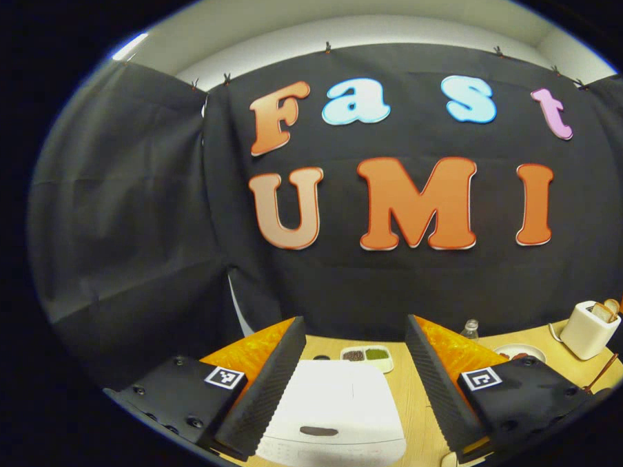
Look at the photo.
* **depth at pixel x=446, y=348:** 8.5 centimetres
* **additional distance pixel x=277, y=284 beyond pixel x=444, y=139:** 43.8 centimetres
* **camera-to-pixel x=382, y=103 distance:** 56.2 centimetres
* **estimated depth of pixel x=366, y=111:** 59.1 centimetres
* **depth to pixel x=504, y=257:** 46.5 centimetres
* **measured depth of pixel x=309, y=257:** 79.0 centimetres
